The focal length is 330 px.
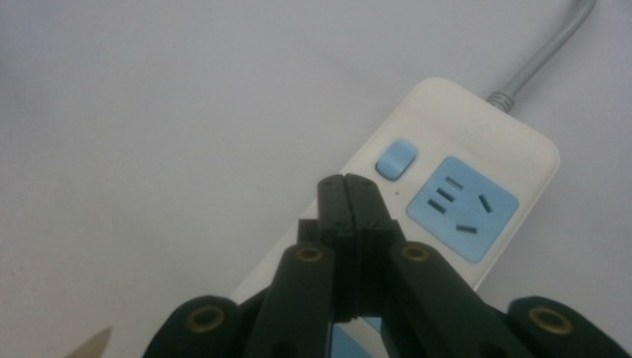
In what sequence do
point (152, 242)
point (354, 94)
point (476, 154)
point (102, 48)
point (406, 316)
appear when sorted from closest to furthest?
point (406, 316) < point (476, 154) < point (152, 242) < point (354, 94) < point (102, 48)

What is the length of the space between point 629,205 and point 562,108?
0.059m

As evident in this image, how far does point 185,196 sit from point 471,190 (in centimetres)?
14.2

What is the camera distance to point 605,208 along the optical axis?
15.9 cm

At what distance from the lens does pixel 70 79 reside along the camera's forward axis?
210mm

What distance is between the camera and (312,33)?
0.210 meters

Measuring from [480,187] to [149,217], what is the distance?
16.4 centimetres

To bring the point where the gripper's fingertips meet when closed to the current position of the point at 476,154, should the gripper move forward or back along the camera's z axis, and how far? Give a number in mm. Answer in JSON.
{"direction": "forward", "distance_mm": 28}

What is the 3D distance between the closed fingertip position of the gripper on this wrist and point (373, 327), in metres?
0.050

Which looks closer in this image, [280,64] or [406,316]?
[406,316]

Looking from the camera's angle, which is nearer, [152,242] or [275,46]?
[152,242]

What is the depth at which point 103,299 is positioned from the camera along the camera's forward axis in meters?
0.160

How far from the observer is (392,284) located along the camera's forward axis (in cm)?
6.9

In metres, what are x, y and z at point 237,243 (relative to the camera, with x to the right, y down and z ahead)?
(-0.040, 0.033, 0.165)

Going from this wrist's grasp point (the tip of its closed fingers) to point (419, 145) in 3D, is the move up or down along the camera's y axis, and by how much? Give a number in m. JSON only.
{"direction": "up", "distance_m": 0.021}

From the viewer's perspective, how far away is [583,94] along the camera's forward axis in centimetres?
18.1

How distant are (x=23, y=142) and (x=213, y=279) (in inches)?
5.96

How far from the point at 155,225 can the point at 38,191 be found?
0.077 meters

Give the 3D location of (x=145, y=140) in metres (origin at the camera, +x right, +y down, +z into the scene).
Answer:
(-0.100, -0.022, 0.190)

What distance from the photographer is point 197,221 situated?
0.561 ft

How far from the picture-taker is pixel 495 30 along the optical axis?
0.201 meters

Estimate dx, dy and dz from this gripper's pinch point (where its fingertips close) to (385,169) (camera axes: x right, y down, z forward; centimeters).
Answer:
(2.1, -1.1, 2.8)

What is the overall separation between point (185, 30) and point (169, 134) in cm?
8.0

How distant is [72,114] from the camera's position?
0.659ft

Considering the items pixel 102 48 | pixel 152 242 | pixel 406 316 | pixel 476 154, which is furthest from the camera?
pixel 102 48

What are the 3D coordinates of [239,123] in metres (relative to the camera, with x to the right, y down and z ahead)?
(-0.045, -0.033, 0.190)

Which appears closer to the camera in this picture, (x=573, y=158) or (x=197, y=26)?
(x=573, y=158)
